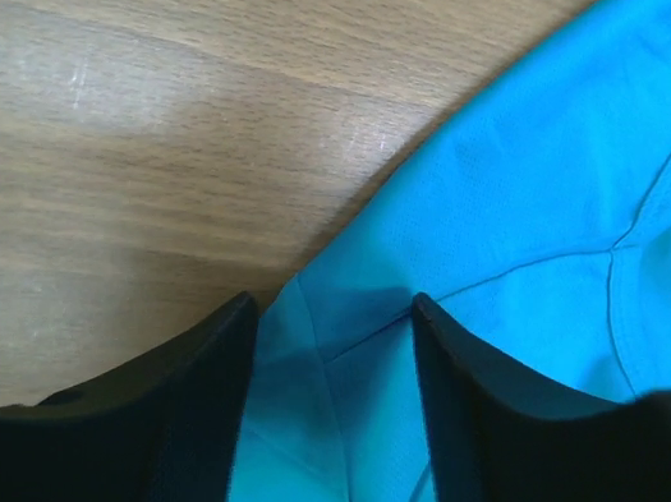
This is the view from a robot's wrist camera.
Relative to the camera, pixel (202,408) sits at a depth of 10 cm.
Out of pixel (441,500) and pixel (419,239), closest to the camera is pixel (441,500).
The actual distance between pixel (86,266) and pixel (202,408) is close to 6 cm.
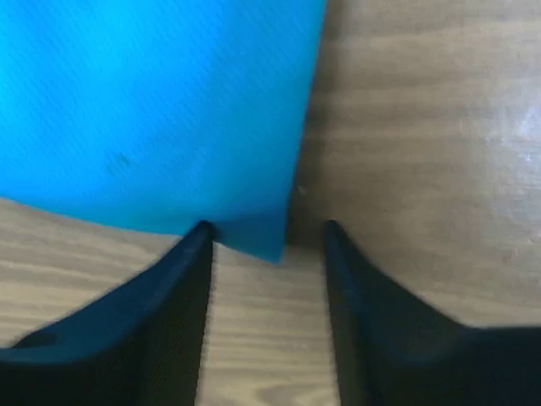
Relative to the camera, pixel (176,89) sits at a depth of 12 cm.
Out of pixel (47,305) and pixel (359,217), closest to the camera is pixel (359,217).
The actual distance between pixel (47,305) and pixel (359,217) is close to 11 cm.
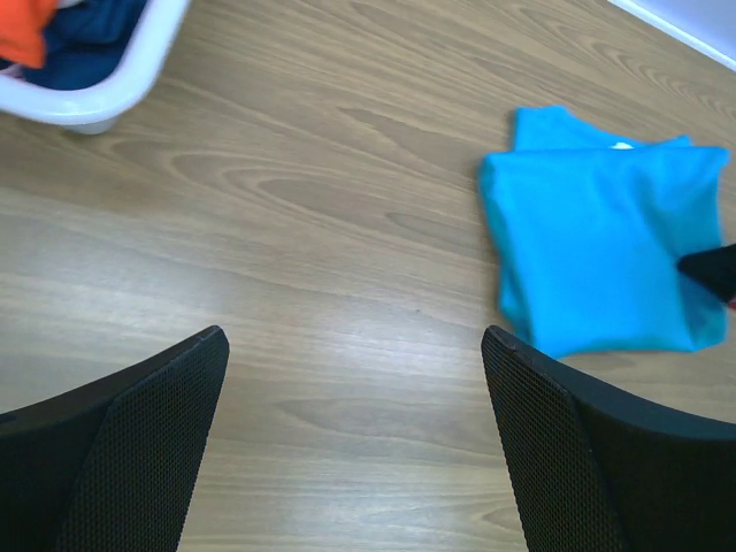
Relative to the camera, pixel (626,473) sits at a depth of 7 cm.
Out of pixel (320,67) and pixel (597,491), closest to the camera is pixel (597,491).
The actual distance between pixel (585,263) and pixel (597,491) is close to 34 cm.
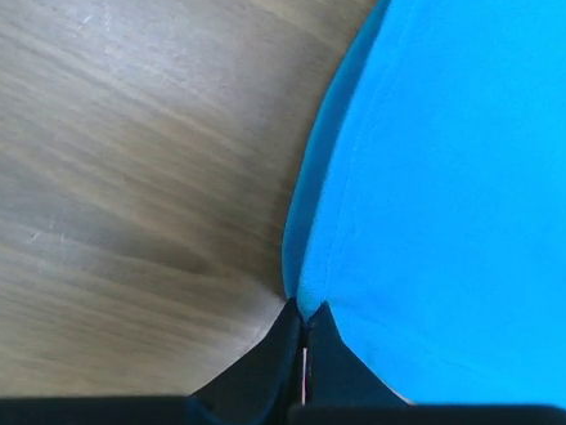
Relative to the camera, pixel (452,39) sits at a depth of 17 cm.
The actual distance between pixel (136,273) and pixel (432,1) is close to 13 cm.
